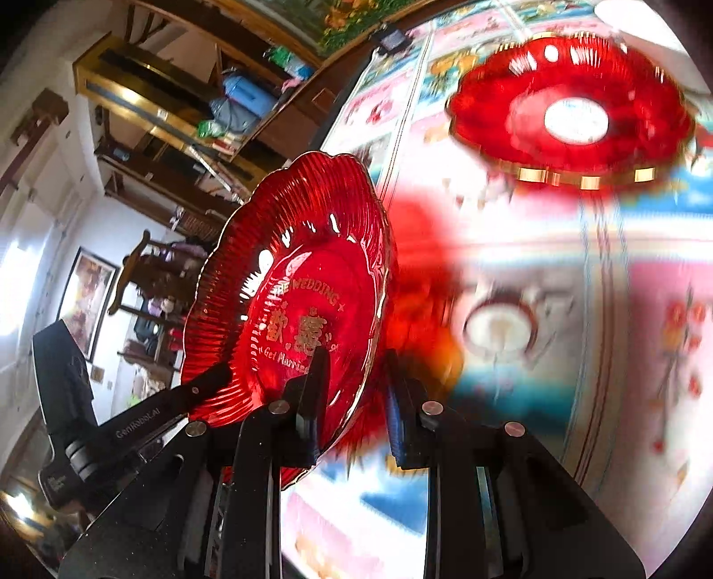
<question>is the point at (181,229) behind the point at (191,144) depth-wise
Yes or no?</question>
<answer>yes</answer>
<question>Camera distance of the point at (260,156)?</question>
<answer>1.80 m from the camera.</answer>
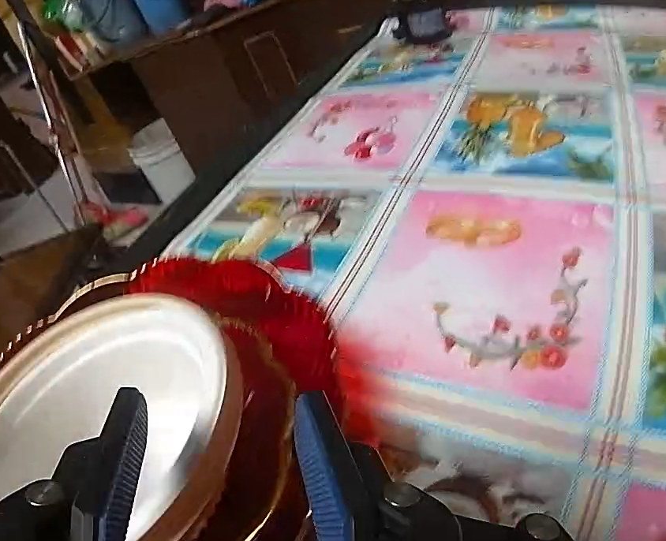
<question>is the point at (199,184) behind the point at (46,69) depth-wise
Yes or no?</question>
<answer>no</answer>
<question>Camera distance of the point at (222,123)?</question>
<answer>1.54 m from the camera.</answer>
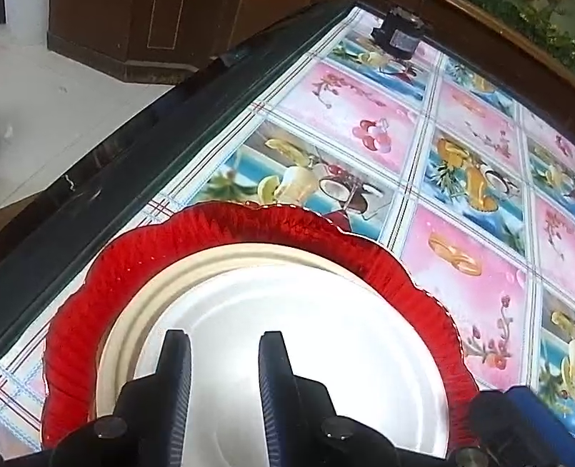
<question>is the point at (266,172) behind the point at (380,113) depth-wise
Yes or no?</question>
<answer>no</answer>
<question>Camera distance of the point at (77,360)?</question>
<answer>0.15 m from the camera.</answer>
